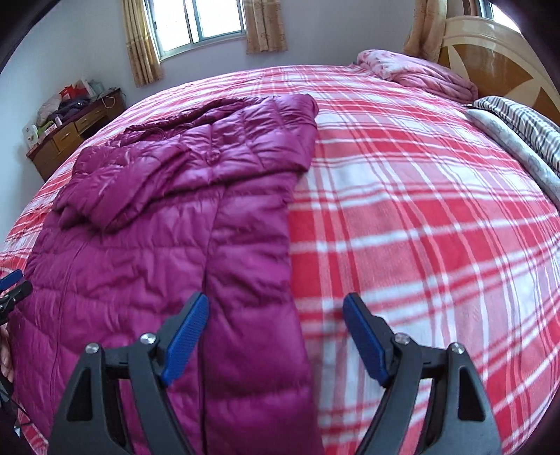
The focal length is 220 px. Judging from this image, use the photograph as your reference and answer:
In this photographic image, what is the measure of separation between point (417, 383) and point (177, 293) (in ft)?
0.420

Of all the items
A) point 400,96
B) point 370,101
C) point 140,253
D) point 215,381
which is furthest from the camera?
point 400,96

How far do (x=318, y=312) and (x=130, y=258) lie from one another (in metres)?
0.140

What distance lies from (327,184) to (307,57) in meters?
2.108

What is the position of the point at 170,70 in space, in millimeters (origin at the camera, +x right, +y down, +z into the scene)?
(-1079, -1759, 1530)

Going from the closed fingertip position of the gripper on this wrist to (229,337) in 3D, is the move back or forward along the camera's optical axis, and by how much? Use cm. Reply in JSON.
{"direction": "back", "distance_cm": 2.8}

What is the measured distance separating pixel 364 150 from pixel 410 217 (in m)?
0.117

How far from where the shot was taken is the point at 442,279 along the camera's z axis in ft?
0.368

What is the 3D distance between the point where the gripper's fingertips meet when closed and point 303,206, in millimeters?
79

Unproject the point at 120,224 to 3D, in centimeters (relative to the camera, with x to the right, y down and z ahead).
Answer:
(-13.4, -1.3, 15.3)

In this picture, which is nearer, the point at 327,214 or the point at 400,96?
the point at 327,214

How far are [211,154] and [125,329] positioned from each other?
193 mm

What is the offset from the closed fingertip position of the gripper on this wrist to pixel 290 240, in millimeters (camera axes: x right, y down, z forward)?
(11, -35, 21)

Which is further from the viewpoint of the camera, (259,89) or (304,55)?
(304,55)

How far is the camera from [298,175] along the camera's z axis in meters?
0.200

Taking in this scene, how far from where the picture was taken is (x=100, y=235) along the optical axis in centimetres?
15.7

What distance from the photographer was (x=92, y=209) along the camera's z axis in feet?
0.505

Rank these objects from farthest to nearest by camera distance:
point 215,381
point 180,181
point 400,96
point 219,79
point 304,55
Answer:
1. point 304,55
2. point 219,79
3. point 400,96
4. point 180,181
5. point 215,381

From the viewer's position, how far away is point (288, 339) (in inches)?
3.94

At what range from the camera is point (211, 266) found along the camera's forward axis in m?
0.128

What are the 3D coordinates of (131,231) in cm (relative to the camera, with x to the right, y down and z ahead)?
(-12.0, -0.6, 15.3)

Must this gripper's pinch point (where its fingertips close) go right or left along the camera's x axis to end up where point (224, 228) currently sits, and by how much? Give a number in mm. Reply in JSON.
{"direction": "left", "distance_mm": 34}

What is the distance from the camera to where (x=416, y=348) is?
6.1cm

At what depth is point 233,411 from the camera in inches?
3.11

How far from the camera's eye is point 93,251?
143 millimetres

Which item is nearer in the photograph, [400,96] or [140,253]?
[140,253]

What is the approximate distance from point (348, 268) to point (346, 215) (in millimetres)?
47
